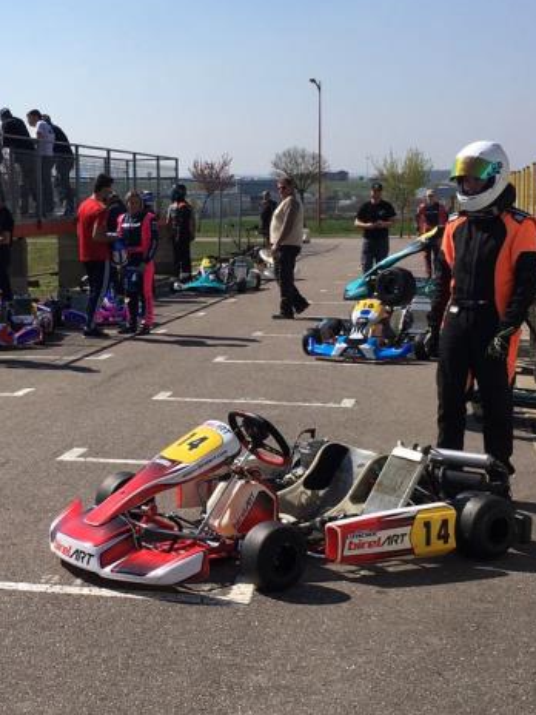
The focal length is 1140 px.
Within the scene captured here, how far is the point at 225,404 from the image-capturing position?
9902mm

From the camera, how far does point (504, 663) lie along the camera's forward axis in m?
4.49

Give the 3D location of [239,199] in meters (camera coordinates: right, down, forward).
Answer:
(-1.06, -5.74, 41.30)

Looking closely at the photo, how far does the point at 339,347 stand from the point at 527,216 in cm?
605

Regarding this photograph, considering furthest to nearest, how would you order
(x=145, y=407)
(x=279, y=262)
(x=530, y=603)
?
1. (x=279, y=262)
2. (x=145, y=407)
3. (x=530, y=603)

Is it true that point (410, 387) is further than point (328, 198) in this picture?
No

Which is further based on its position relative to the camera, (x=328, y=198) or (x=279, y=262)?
(x=328, y=198)

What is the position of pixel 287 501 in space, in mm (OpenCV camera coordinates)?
(95, 760, 6052)

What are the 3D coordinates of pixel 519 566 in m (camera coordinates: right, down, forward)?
(1.22, 1.02, 5.70)

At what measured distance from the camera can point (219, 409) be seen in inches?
381

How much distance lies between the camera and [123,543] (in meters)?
5.27

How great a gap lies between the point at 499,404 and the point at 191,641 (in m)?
2.86

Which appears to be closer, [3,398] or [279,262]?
[3,398]

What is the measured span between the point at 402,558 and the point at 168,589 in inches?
48.7

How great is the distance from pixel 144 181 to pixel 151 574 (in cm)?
2465

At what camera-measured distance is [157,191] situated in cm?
2964

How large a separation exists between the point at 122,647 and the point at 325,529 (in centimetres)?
136

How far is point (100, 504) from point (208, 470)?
56 centimetres

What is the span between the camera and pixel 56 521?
5.56 m

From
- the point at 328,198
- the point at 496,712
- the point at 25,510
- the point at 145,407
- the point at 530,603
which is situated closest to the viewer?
the point at 496,712

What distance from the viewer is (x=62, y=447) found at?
26.6ft

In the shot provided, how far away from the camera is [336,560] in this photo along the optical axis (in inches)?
217

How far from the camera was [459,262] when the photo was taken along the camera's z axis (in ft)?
22.2
